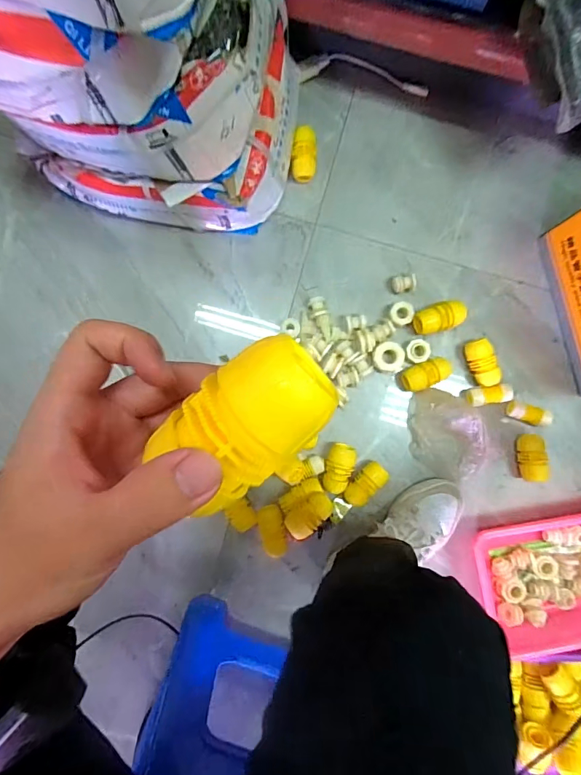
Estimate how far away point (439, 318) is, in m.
0.68
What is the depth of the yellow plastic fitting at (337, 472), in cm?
71.3
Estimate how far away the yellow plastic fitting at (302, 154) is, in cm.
70.9
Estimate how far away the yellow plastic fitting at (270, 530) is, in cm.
70.8
